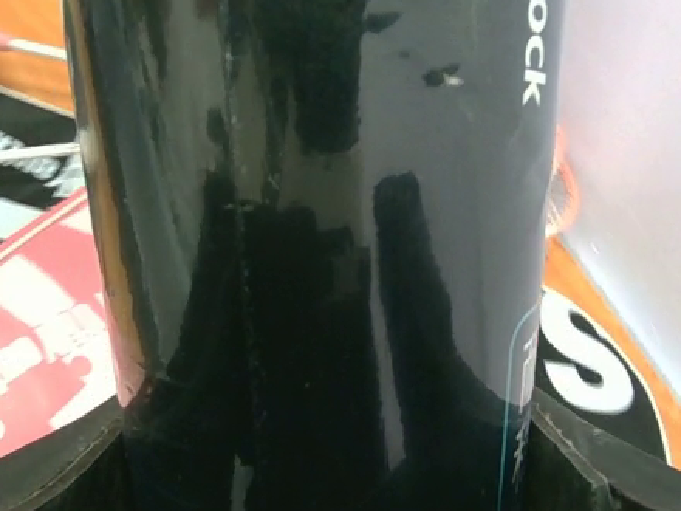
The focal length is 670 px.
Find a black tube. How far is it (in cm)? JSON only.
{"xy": [314, 81], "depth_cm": 6.4}
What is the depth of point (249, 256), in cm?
7.1
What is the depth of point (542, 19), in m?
0.071
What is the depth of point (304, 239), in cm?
7.0
